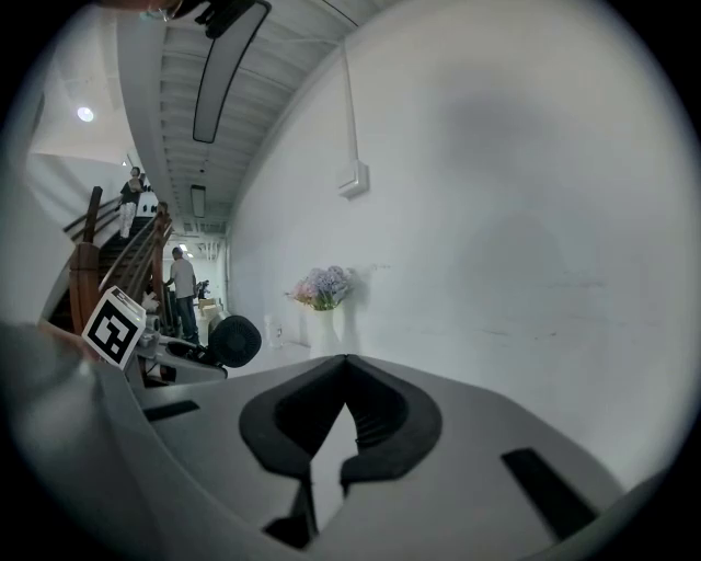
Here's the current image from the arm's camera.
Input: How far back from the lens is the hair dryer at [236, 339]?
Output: 19.1 centimeters
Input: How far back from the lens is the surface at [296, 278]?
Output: 75.5 centimeters
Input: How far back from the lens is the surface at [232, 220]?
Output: 248.6 centimeters
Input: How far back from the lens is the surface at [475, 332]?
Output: 26.9 centimeters
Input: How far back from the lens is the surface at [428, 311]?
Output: 34.0 centimeters
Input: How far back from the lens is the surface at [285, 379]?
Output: 7.4 centimeters
